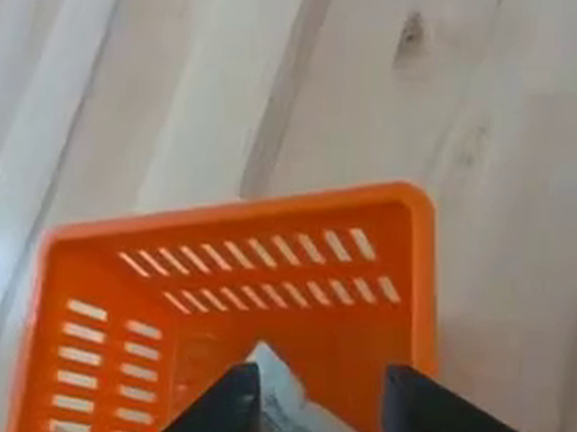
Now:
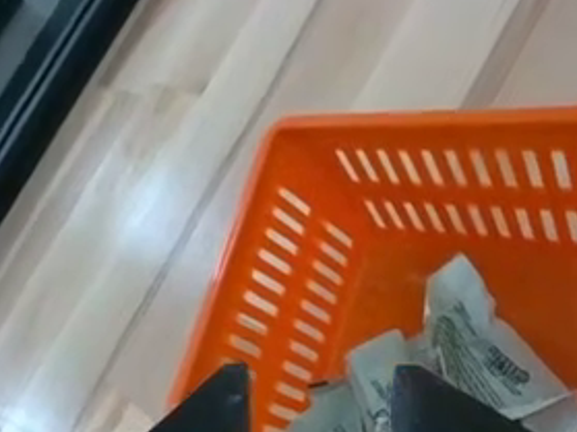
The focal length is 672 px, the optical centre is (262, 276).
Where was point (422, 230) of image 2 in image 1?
[227, 310]
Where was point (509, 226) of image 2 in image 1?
[305, 297]
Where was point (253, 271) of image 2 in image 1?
[54, 395]
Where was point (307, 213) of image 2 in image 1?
[103, 318]
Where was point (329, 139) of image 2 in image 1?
[109, 244]
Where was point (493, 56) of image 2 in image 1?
[267, 120]
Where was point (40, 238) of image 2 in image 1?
out of view
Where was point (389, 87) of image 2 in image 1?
[174, 161]
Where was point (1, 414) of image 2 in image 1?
out of view
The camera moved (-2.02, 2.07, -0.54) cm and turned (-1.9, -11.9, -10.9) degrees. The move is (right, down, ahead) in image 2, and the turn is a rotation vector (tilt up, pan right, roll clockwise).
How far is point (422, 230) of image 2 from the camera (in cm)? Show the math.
Same point in image 1: (227, 310)
Lens distortion: small
With the camera's turn undone = (227, 310) rotated by (1.9, 11.9, 10.9) degrees = (363, 294)
Shift in y = 294 − 230 = 64 px
Pixels from centre = 294 − 276 = 18 px
Depth = (focal length × move down − pixels from centre × move ahead) / shift = (672 × 2.07 − 18 × (-0.54)) / 64 = (1391.04 − (-9.72)) / 64 = 1400.76 / 64 = 21.9 cm
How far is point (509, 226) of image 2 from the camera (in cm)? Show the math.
Same point in image 1: (305, 297)
Lens distortion: small
With the camera's turn undone = (305, 297) rotated by (1.9, 11.9, 10.9) degrees = (445, 297)
Shift in y = 297 − 226 = 71 px
Pixels from centre = 297 − 276 = 21 px
Depth = (focal length × move down − pixels from centre × move ahead) / shift = (672 × 2.07 − 21 × (-0.54)) / 71 = (1391.04 − (-11.34)) / 71 = 1402.38 / 71 = 19.8 cm
